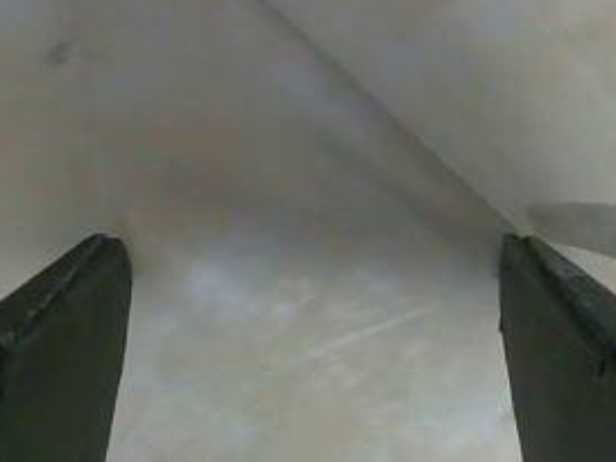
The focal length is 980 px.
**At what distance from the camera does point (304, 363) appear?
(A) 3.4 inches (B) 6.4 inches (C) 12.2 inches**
B

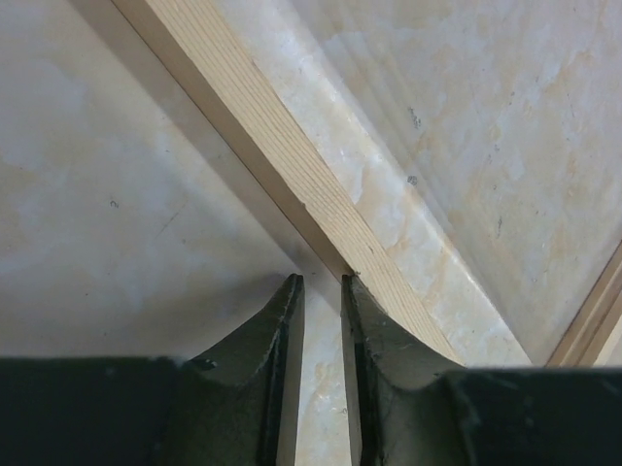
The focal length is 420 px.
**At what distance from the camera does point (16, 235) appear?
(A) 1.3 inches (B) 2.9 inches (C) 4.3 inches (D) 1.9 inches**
C

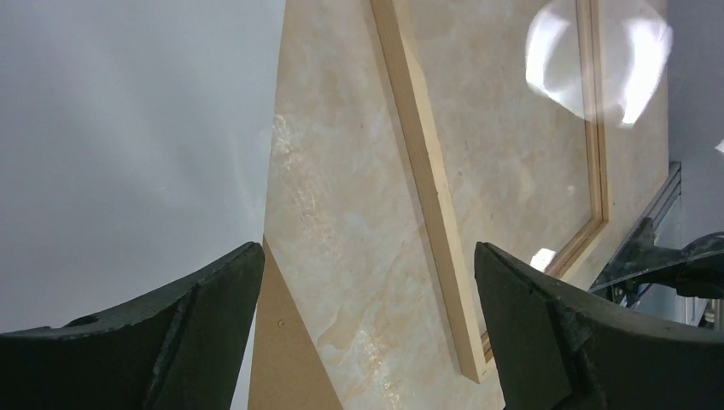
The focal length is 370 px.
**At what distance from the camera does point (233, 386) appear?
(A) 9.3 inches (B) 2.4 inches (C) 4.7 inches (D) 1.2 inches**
C

